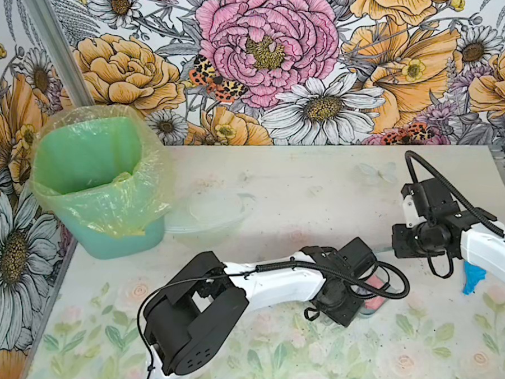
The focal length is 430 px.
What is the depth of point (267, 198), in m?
1.120
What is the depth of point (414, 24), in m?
0.990
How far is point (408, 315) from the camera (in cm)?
92.0
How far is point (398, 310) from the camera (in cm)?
92.9
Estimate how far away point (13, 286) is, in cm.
85.3
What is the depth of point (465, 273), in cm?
97.9
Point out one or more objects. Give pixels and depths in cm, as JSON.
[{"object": "green bin with bag", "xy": [106, 171], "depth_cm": 100.0}]
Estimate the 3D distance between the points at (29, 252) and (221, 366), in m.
0.475
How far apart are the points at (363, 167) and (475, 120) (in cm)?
34.8
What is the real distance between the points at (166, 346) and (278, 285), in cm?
16.0
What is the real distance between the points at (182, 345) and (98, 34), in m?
0.797
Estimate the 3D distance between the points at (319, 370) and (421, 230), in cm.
34.5
